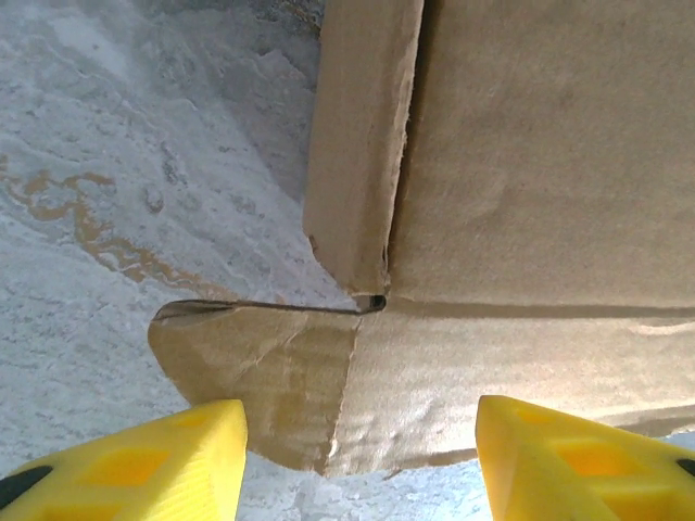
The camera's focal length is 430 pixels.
How far apart, point to point, are the point at 411,148 and the point at 131,17?
A. 2.9 inches B. 4.6 inches
=> A
What distance is the point at 216,301 from the camera at?
A. 1.6 inches B. 5.1 inches C. 9.0 inches D. 2.9 inches
=> B
Quick one: depth of the point at 142,182?
A. 7.8 inches B. 4.4 inches
=> B
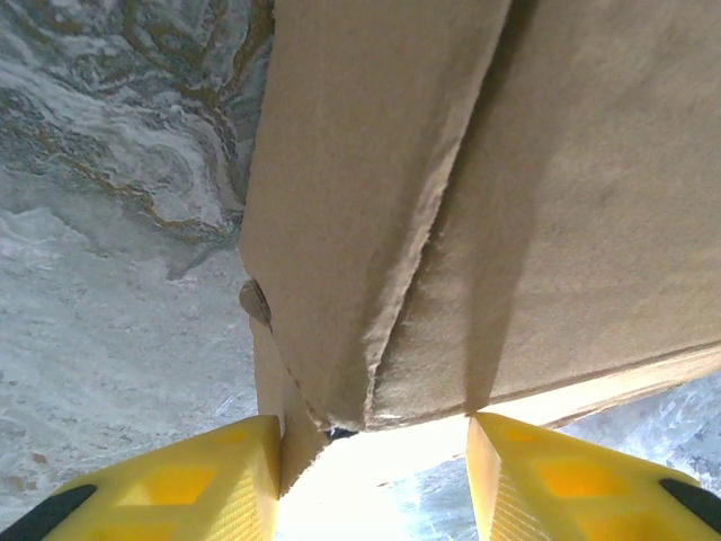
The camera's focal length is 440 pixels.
How far apart, point to point, are the point at 32,153 and the point at 72,33?
A. 0.8 inches B. 1.4 inches C. 2.2 inches D. 3.6 inches
=> A
What distance is the point at 32,153 from the camera at?
A. 5.4 inches B. 2.9 inches C. 1.6 inches D. 9.9 inches
=> B
Quick one: depth of the point at 531,268?
A. 5.8 inches B. 11.4 inches C. 22.2 inches D. 3.0 inches
=> D
